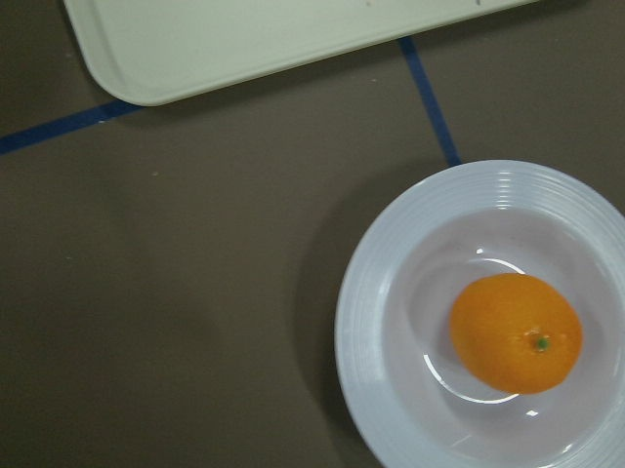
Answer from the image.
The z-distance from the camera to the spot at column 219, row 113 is 29.4 centimetres.
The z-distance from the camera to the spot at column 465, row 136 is 31.7 centimetres.
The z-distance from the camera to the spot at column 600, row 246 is 29.4 centimetres.
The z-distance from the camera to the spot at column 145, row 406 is 27.9 centimetres.
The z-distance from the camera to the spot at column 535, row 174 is 28.6 centimetres.
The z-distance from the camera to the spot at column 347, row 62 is 30.7 centimetres.
